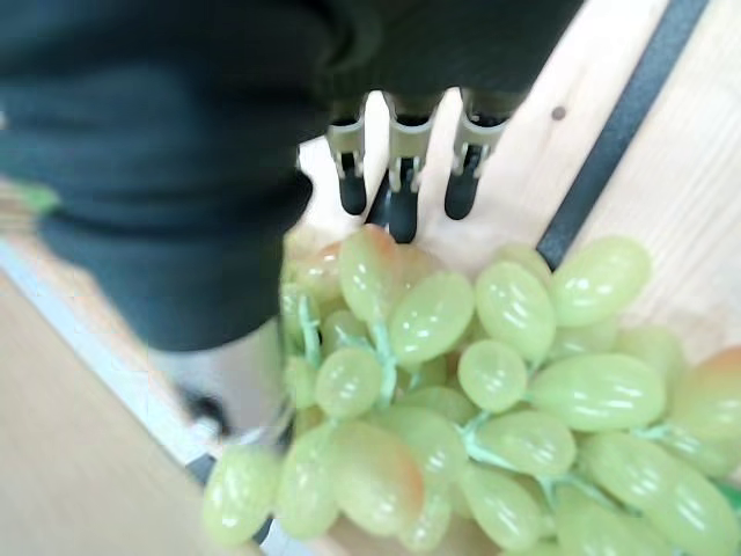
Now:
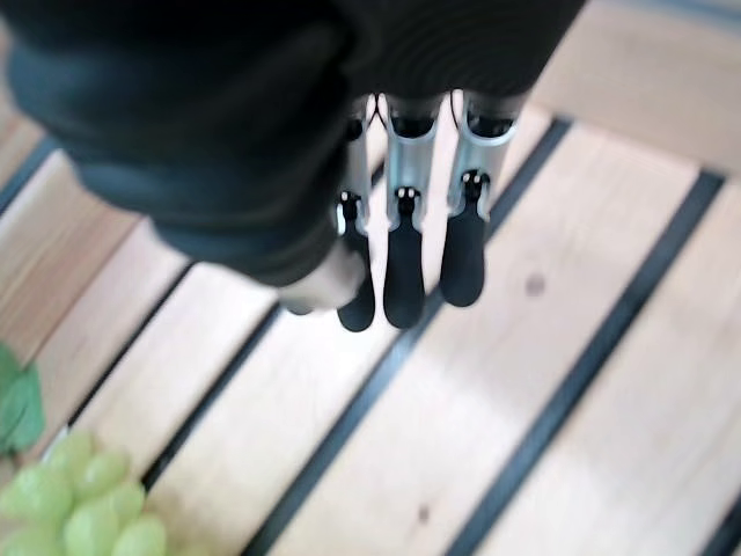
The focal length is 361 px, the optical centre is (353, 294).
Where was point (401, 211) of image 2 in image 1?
moved
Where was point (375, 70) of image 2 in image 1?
on the gripper
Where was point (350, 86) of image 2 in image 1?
on the gripper
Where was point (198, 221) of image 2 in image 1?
on the gripper
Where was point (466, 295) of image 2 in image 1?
moved
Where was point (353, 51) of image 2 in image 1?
on the gripper
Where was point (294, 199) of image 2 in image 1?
on the gripper
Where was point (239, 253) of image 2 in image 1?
on the gripper
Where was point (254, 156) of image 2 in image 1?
on the gripper
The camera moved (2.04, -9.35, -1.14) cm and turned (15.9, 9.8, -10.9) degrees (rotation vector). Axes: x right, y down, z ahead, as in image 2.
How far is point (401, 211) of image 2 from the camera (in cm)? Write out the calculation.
Same point in image 1: it moved, so can't triangulate
Depth: about 12.5 cm
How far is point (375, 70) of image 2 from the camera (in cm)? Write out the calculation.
Same point in image 1: it moves with the camera, so can't triangulate
Depth: about 5.9 cm
